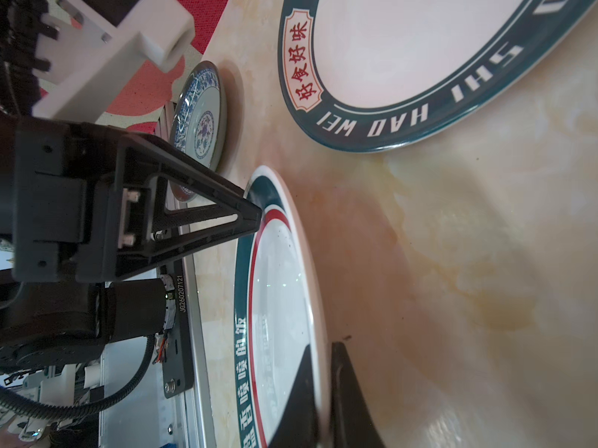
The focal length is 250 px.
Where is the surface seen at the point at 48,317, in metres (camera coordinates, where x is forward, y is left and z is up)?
(0.246, 0.215, -0.076)

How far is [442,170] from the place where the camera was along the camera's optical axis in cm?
10.9

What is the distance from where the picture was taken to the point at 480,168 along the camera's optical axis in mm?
98

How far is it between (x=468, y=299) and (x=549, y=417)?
4.1 centimetres

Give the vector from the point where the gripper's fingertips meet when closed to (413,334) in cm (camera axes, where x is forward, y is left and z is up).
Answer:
(2.1, -4.6, -0.3)

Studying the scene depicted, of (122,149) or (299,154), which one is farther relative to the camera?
(299,154)

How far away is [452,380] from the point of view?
0.104 metres

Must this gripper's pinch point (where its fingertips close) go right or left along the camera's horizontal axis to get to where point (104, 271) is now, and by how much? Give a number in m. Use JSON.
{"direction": "left", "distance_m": 0.099}

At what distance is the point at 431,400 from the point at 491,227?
7.7 cm

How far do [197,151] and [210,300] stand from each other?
0.168 m

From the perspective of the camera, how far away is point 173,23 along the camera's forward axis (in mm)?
133

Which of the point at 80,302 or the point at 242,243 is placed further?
the point at 80,302

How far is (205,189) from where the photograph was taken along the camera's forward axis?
0.486 feet

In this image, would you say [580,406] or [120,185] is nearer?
[580,406]

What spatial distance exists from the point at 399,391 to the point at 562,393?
2.47 inches

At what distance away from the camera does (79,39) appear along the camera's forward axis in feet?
0.429

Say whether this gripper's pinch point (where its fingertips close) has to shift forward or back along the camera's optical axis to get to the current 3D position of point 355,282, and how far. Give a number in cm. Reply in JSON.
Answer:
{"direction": "forward", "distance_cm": 4.7}

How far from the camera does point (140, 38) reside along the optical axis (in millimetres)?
131

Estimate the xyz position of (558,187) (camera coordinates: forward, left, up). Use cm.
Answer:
(7.9, -9.2, 1.2)

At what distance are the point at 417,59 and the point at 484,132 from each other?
1.89 inches

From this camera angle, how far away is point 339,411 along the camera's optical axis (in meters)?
0.063

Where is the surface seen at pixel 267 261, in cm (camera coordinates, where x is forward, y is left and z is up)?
(18.9, 2.2, -2.5)

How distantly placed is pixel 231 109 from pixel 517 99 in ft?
0.817

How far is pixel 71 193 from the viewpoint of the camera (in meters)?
0.117

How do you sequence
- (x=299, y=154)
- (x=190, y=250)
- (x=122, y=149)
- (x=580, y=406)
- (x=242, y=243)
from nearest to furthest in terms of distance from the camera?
(x=580, y=406), (x=122, y=149), (x=190, y=250), (x=299, y=154), (x=242, y=243)

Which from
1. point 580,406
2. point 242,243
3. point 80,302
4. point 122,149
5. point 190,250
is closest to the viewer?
point 580,406

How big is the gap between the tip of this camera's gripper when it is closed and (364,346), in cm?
5.2
